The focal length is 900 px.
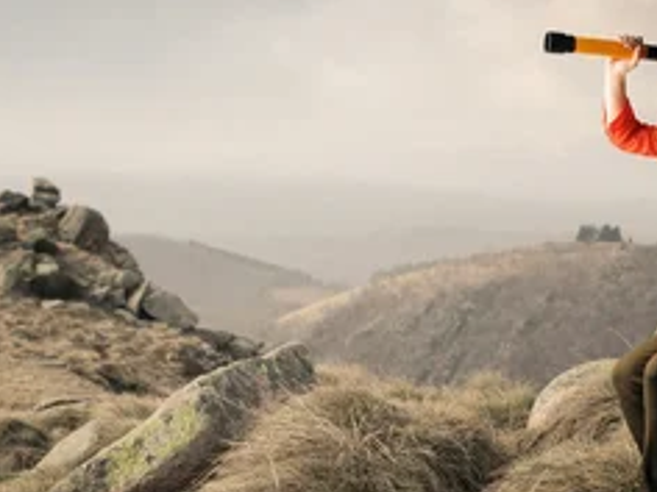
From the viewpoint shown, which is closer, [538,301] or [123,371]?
[123,371]

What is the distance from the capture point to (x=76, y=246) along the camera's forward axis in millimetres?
29784

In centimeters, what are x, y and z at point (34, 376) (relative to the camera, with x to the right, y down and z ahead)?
(-607, 270, 1861)

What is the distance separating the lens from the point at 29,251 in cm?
2769

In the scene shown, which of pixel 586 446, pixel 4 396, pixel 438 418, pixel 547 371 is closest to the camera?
pixel 586 446

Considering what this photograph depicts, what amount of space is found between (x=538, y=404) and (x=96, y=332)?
16.3 meters

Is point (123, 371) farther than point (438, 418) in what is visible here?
Yes

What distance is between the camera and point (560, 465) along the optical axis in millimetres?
6809

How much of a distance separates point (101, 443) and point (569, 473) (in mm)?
5386

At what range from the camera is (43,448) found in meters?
11.6

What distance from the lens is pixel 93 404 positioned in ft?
46.6

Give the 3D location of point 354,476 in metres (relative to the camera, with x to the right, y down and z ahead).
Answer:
(0.21, 1.86, 7.34)

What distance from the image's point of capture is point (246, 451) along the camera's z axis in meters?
7.66

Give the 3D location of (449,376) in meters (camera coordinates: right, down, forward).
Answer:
(8.69, 9.42, 65.51)

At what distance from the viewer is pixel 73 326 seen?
2349 cm

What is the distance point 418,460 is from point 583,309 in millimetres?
65315

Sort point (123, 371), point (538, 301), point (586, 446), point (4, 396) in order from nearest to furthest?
point (586, 446) → point (4, 396) → point (123, 371) → point (538, 301)

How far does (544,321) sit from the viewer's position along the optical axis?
69.7 m

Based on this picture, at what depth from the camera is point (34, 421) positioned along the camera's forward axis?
1238 centimetres

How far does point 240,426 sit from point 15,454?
14.0 ft

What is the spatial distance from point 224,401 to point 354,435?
137 cm

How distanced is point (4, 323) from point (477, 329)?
52638 mm

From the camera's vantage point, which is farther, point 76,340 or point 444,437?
point 76,340
